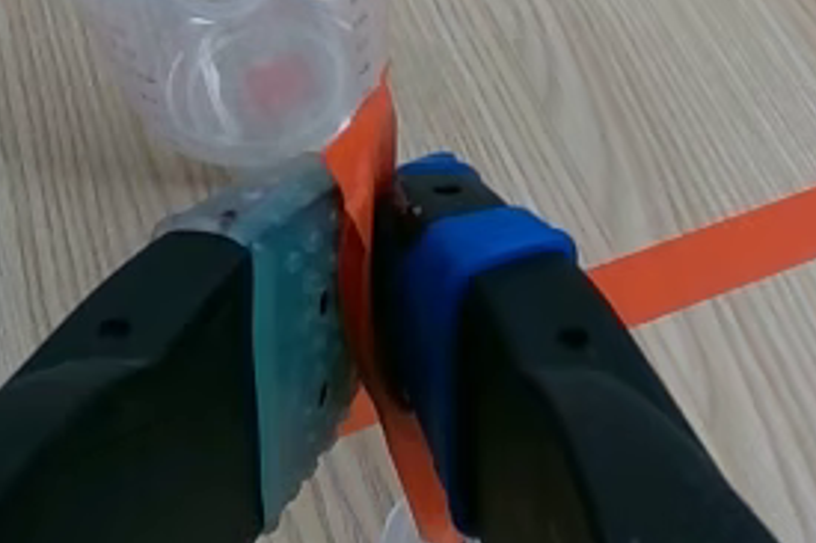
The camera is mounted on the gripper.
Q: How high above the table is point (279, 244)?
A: Its height is 7.5 inches.
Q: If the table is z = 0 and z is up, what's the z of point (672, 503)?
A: Its height is 8.4 inches.
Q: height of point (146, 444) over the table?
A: Its height is 7.9 inches.
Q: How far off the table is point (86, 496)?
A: Its height is 8.2 inches.
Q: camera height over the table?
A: It's 11.2 inches up.
